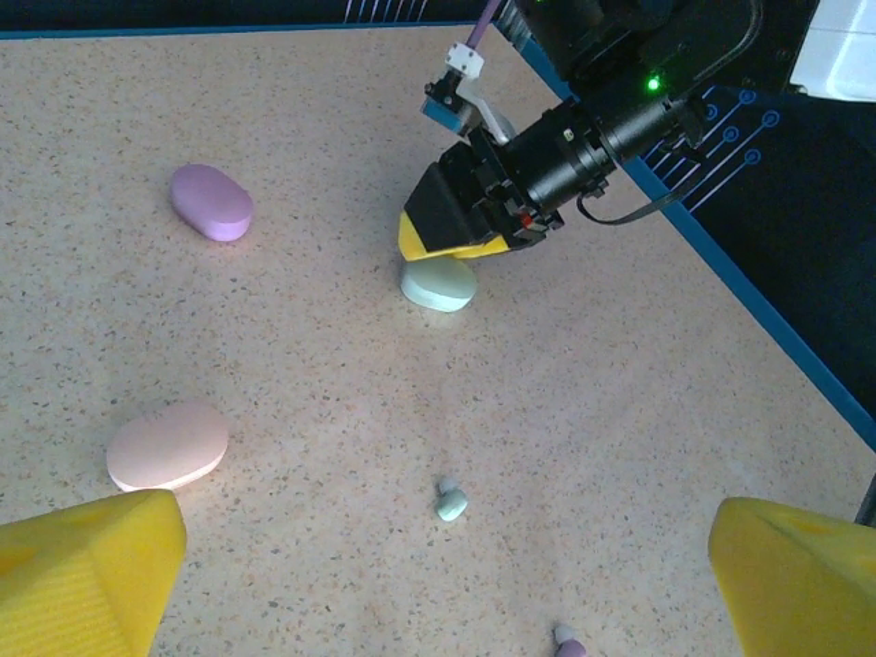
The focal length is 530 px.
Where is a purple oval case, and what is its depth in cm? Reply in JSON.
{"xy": [208, 199], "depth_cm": 36.4}
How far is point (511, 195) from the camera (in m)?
0.331
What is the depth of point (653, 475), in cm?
42.7
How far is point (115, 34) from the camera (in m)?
0.448
